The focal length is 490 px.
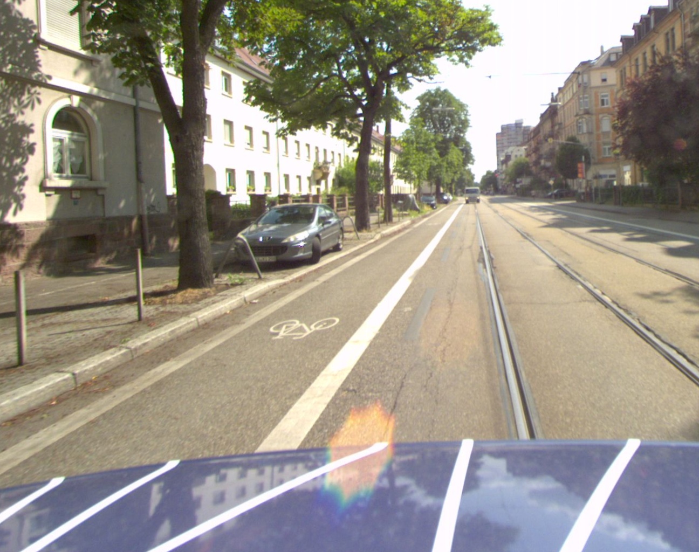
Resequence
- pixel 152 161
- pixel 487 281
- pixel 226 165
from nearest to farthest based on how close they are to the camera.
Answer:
1. pixel 487 281
2. pixel 152 161
3. pixel 226 165

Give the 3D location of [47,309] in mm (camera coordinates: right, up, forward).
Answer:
(-4458, -392, 9210)

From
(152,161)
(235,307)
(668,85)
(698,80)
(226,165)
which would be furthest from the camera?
(226,165)

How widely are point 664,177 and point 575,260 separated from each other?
2042 centimetres

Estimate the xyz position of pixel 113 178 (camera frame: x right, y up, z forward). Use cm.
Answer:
(-546, 249, 1347)

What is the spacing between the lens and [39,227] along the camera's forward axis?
11.7 m

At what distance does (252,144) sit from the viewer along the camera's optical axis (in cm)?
3489

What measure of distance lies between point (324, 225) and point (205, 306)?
5.22 meters

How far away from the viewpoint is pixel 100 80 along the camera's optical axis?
507 inches

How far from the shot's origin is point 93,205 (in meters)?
13.0

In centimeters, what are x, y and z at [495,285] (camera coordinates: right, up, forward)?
(261, -20, 843)

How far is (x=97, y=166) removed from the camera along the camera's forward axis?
12.9 metres

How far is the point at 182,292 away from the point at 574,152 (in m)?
65.6

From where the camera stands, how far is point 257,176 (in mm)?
35328

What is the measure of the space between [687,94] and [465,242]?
16.4m

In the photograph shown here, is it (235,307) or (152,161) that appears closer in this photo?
(235,307)

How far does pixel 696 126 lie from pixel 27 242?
79.4 ft

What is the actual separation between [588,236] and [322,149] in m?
37.3

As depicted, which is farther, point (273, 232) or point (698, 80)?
point (698, 80)

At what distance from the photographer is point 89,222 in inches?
509

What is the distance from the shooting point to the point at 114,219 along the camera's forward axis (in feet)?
44.8

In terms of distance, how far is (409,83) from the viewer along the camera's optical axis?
71.4ft

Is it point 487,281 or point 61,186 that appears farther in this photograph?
point 61,186
